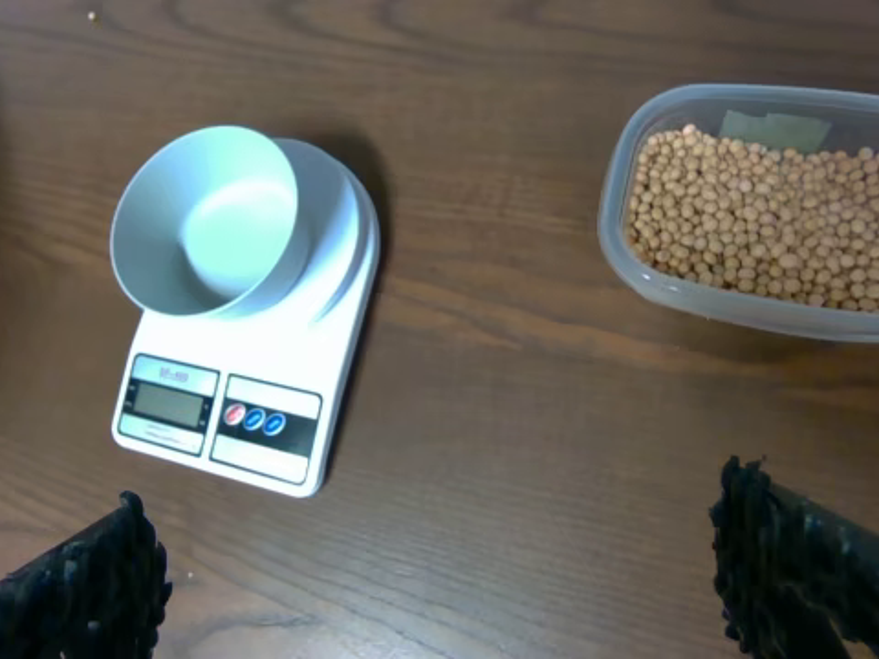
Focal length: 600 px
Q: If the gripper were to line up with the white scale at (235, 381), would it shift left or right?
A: Left.
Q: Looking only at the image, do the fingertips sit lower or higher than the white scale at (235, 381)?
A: Lower.
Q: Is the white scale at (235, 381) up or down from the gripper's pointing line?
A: Down.
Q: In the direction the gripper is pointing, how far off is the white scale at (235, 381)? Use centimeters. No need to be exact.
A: 25 cm.
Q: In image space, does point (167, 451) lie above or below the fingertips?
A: Above.
